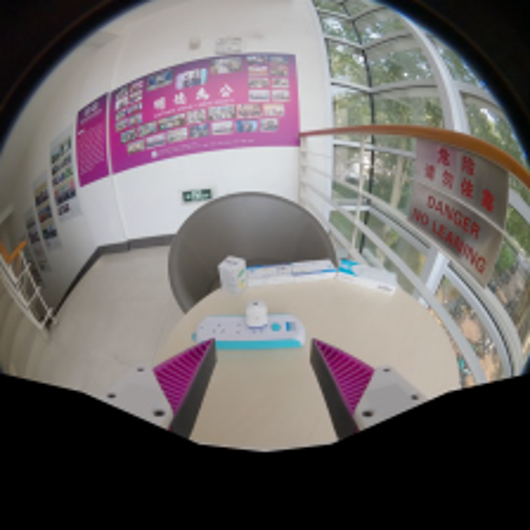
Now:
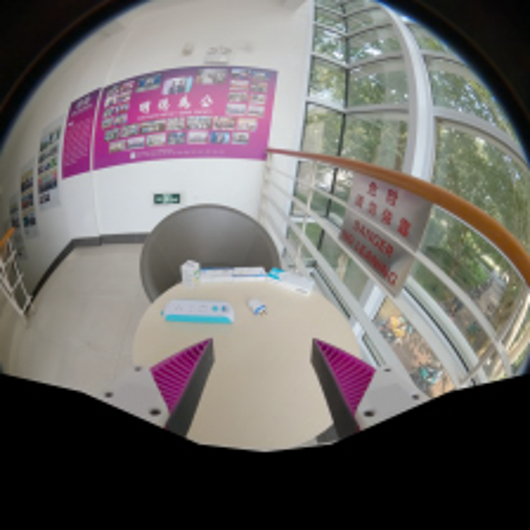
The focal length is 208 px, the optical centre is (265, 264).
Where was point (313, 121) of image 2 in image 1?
[342, 103]
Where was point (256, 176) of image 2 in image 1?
[292, 163]
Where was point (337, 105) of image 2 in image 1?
[361, 85]
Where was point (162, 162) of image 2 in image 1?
[187, 157]
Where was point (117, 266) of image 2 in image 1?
[147, 270]
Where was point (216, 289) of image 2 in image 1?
[271, 294]
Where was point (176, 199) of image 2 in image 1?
[207, 195]
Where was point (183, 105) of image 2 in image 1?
[201, 97]
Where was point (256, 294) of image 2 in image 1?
[328, 297]
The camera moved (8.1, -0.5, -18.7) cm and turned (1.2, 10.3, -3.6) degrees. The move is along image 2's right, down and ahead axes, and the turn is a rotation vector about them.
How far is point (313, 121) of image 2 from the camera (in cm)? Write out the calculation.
Same point in image 1: (342, 103)
Lens distortion: too large to triangulate
Estimated depth ≈ 206.2 cm
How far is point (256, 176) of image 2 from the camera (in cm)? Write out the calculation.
Same point in image 1: (292, 163)
Lens distortion: too large to triangulate
Estimated depth ≈ 226.6 cm
